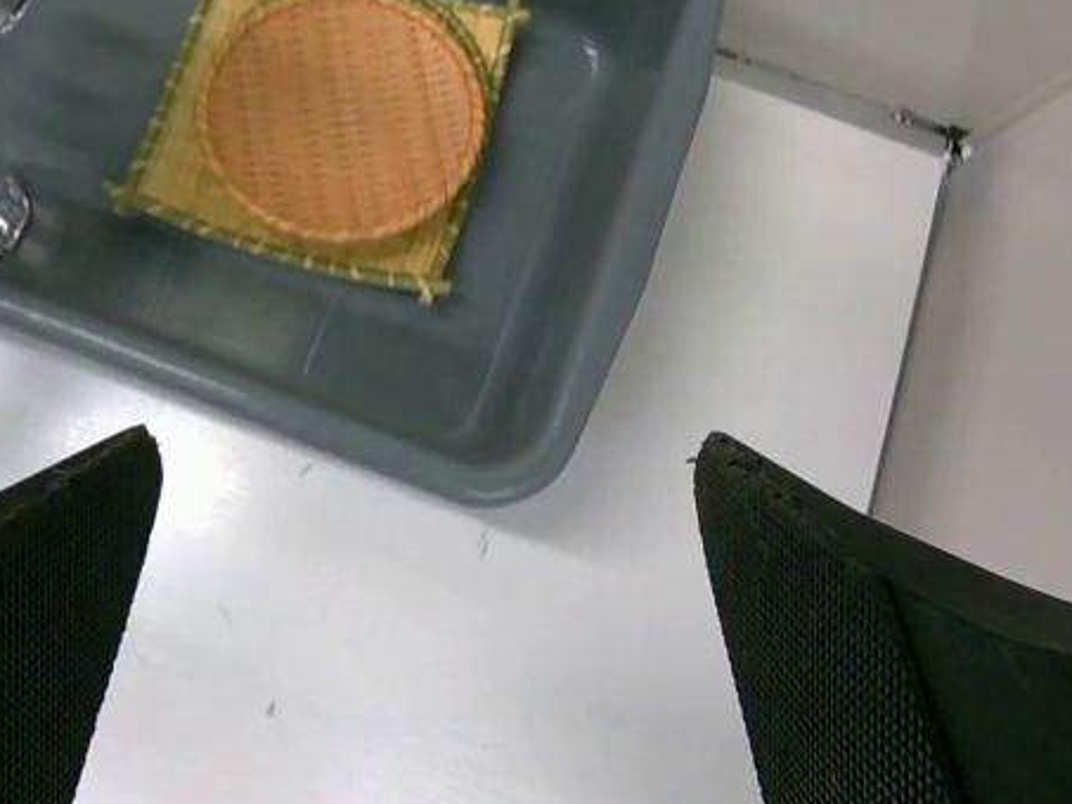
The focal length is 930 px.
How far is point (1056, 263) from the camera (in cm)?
54.4
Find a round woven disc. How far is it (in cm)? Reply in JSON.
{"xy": [341, 109], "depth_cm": 59.0}
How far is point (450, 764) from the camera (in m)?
0.547
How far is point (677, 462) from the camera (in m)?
0.599
